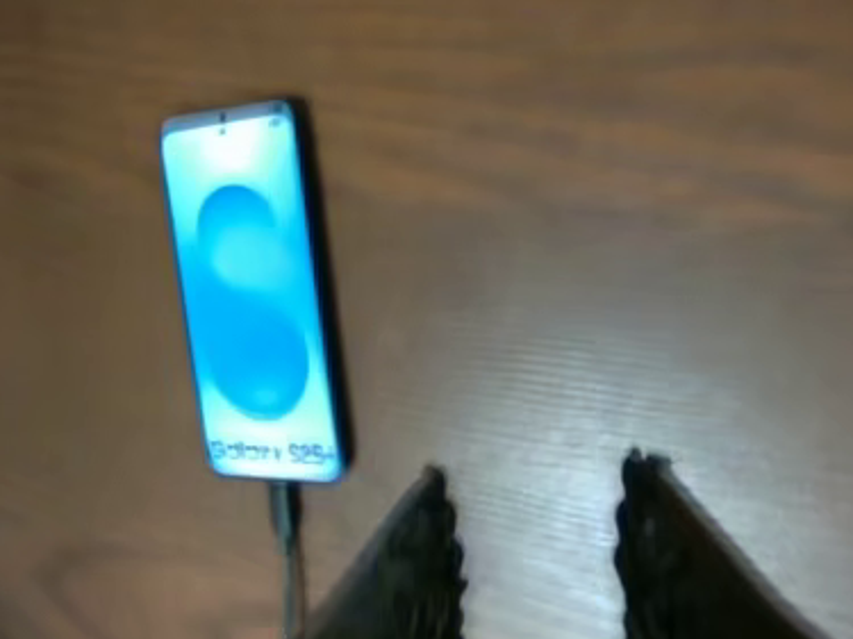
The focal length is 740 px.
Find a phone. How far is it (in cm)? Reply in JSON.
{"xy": [242, 180], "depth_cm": 30.3}
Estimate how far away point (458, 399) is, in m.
0.29
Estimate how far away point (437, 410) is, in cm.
29.8
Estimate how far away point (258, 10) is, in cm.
30.0
